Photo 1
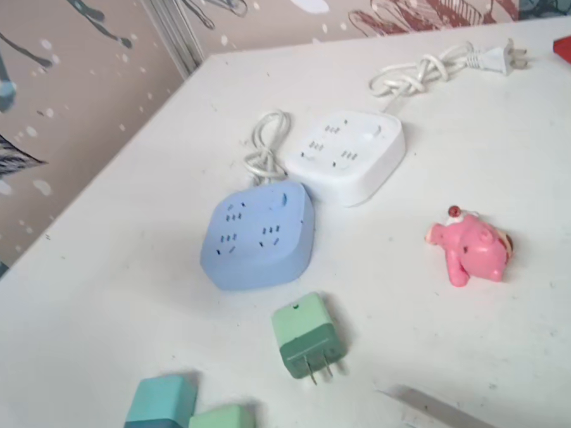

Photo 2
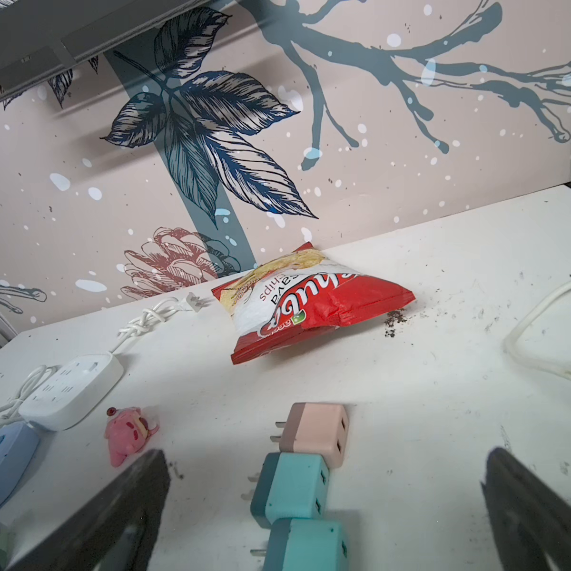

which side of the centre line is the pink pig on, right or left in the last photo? Left
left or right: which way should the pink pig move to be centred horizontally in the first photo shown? Left
